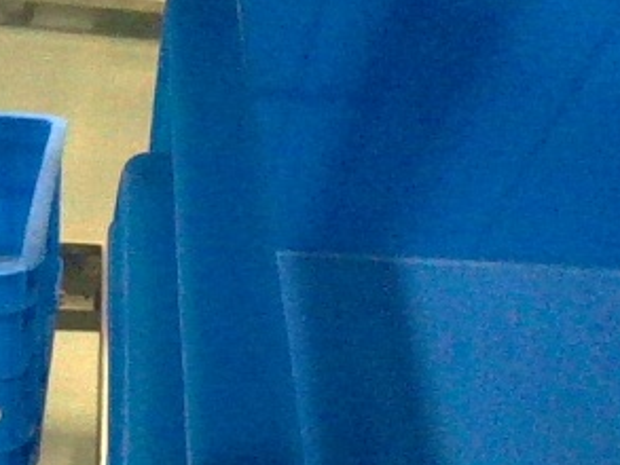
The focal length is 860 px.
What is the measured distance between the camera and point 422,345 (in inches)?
12.65

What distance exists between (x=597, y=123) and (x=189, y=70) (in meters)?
0.19

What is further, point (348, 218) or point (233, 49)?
point (348, 218)

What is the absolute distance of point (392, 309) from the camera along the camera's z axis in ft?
1.08

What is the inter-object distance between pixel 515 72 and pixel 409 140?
3.9 cm

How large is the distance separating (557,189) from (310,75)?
0.11 metres

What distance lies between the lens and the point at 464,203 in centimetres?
33.0

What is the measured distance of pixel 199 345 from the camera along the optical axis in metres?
0.11

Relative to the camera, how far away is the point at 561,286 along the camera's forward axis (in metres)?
0.36

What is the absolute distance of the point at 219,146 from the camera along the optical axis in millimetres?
134

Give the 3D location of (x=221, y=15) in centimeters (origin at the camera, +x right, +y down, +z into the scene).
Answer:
(-1.7, -4.0, 16.2)

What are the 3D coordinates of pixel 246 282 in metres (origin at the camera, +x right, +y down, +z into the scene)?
(-0.009, 0.007, 0.115)

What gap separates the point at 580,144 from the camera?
0.31 m

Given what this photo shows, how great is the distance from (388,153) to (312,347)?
0.239ft

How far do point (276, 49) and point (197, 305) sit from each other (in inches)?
6.34

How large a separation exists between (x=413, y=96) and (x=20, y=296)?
30.3 centimetres

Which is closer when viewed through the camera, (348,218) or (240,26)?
(240,26)

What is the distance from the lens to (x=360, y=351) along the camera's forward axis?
1.025 ft

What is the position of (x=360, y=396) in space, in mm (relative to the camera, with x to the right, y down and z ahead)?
(17, 57, 300)

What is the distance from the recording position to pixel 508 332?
33.5 centimetres
